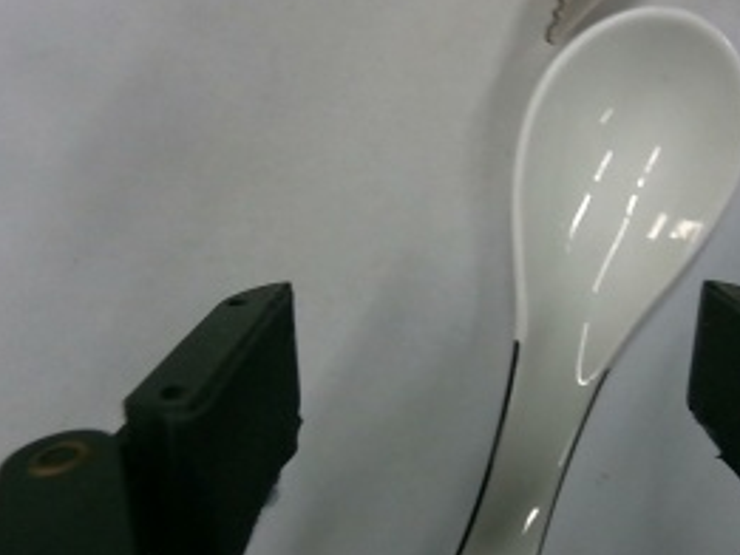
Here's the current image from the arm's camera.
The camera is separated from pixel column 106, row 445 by 69mm.
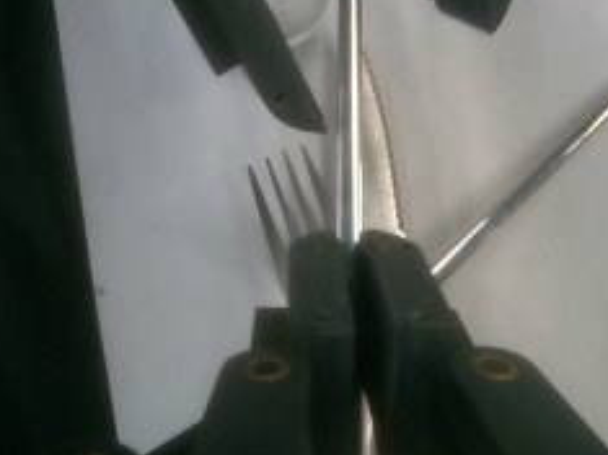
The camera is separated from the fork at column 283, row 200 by 180mm.
